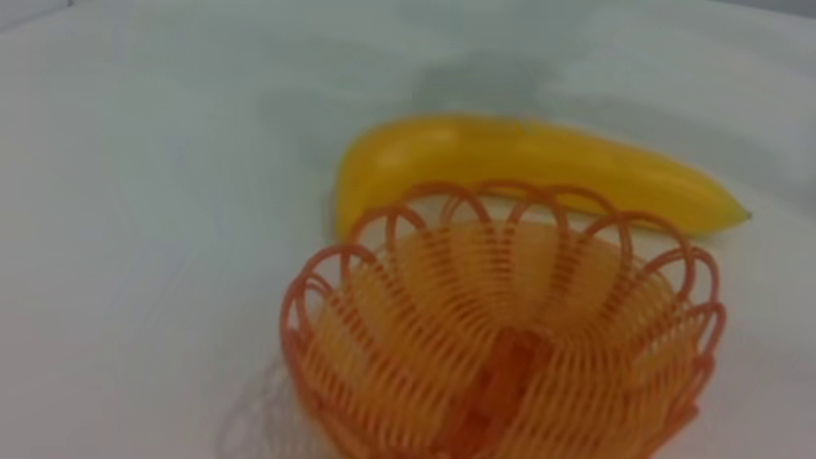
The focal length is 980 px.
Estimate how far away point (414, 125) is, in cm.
48.0
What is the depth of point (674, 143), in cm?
57.0
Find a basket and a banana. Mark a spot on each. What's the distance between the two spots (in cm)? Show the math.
Basket: at (508, 356), depth ≈ 35.0 cm
Banana: at (450, 149), depth ≈ 47.2 cm
Gap in the image plane ≈ 6.9 cm
Depth gap = 47.2 - 35.0 = 12.2 cm
Distance = sqrt(gap in the image plane^2 + depth gap^2) = sqrt(6.9^2 + 12.2^2) = 14.0 cm
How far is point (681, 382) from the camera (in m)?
0.305
